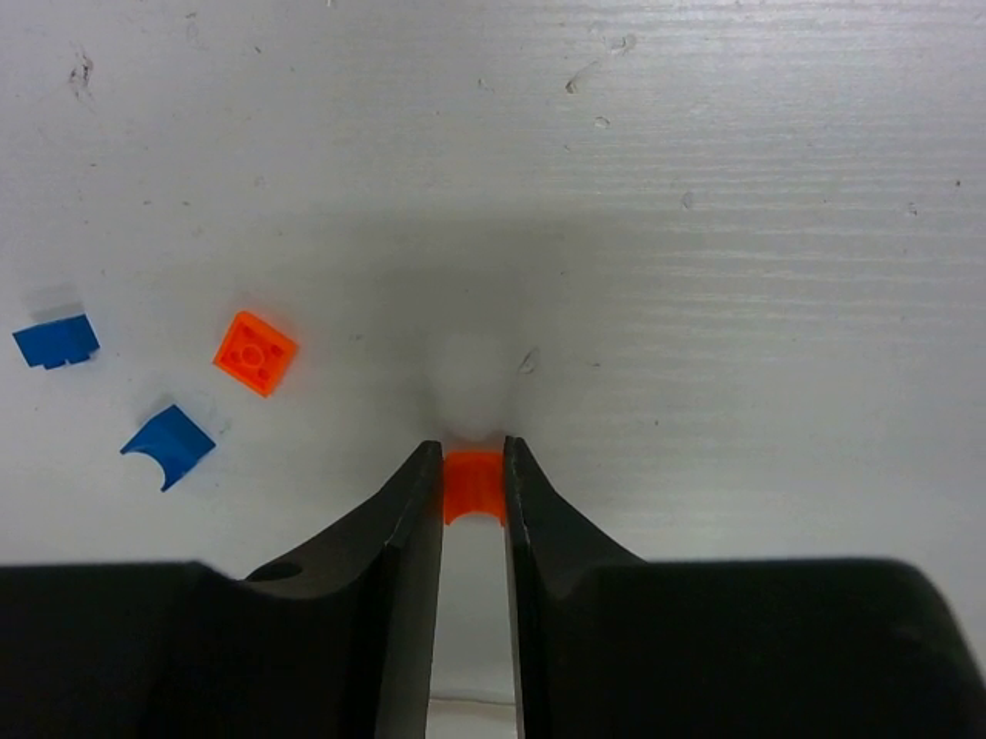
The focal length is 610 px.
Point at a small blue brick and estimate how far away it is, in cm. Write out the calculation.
Pixel: (59, 342)
Edges: (22, 352), (94, 334)
Size in pixels = √((94 − 22)² + (352 − 334)²) = 74 px
Physical size ≈ 1.8 cm
Distance from the camera = focal length × physical size / size in pixels = 610 × 1.8 / 74 = 14.8 cm
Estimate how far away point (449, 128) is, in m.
0.130
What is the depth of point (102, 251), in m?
0.150
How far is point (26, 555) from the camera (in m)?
0.189
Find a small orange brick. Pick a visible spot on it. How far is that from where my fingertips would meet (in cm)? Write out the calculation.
Where the fingertips would meet: at (474, 452), depth ≈ 14.9 cm
Small orange brick: at (254, 353), depth ≈ 15.2 cm
Forward = object depth − fingertip depth = 15.2 − 14.9 = 0.3 cm
Right of the fingertips ≈ -5.5 cm
Down from the fingertips ≈ -2.4 cm
Total distance = √(forward² + right² + down²) = √(0.3² + (-5.5)² + (-2.4)²) = 6.0 cm
